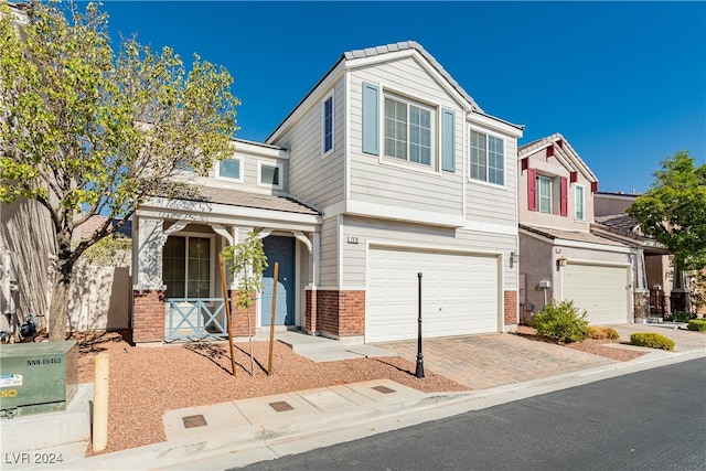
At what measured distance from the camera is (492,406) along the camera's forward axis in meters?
6.43

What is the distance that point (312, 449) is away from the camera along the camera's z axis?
187 inches

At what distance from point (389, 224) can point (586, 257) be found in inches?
366

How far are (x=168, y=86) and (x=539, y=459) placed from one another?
781cm

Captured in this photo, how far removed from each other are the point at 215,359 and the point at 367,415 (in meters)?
3.71

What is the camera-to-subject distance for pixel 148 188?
7.82m

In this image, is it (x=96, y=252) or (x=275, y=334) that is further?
(x=96, y=252)

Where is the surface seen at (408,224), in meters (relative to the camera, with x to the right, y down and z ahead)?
(1.53, -0.30, 11.16)

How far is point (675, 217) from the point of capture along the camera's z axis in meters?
17.2

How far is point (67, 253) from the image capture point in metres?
6.95

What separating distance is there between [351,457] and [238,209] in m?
6.67

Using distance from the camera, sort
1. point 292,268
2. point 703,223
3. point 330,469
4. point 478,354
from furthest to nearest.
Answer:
point 703,223 → point 292,268 → point 478,354 → point 330,469

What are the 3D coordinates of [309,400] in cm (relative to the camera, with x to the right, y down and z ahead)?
(-66, 250, 616)

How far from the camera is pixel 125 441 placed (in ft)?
15.1

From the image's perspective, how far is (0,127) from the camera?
19.4 feet

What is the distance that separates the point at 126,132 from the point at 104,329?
24.2 feet

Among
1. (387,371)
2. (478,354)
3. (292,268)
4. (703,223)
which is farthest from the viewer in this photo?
(703,223)

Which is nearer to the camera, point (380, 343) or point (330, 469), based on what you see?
point (330, 469)

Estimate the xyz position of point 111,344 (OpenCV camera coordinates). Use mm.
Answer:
(-5275, 2390, 8914)

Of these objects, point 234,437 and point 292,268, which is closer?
point 234,437

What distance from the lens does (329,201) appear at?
35.4 feet

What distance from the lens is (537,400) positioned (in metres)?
6.77

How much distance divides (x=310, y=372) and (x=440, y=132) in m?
7.58
